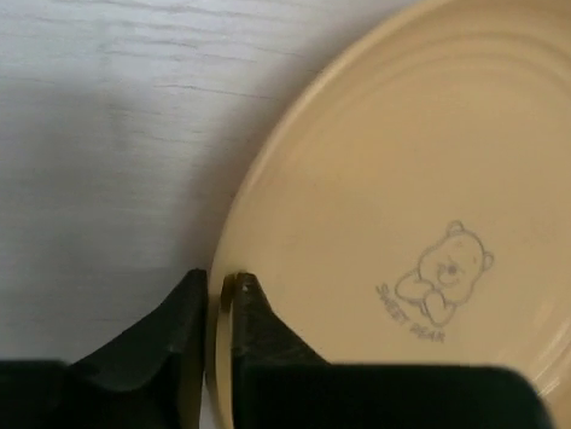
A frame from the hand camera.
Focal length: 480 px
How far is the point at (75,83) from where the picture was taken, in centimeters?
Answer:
11.9 cm.
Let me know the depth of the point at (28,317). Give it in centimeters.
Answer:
13.1 cm.
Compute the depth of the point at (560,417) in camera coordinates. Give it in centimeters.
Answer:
21.5 cm.
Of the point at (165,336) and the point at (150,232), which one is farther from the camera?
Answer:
The point at (150,232).
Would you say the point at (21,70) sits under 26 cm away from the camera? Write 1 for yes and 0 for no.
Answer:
1
